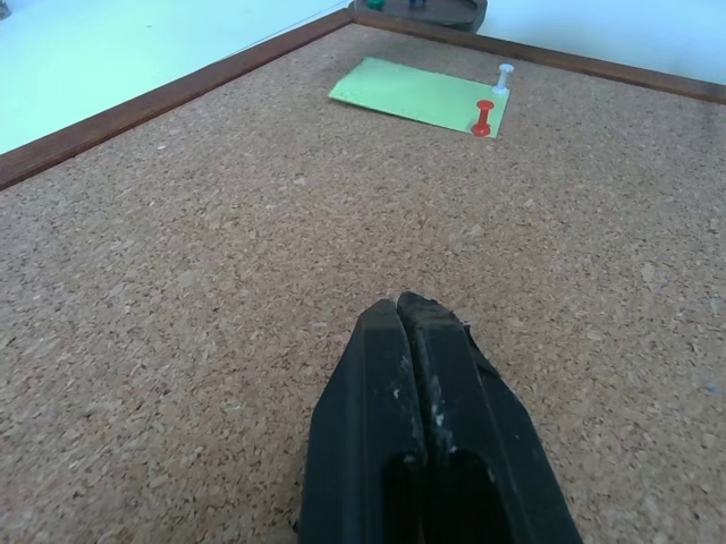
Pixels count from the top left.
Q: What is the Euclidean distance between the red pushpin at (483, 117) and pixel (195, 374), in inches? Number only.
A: 6
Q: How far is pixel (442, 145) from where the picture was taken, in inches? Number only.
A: 7
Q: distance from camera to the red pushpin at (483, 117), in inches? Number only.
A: 7
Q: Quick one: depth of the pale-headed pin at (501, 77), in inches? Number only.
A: 8
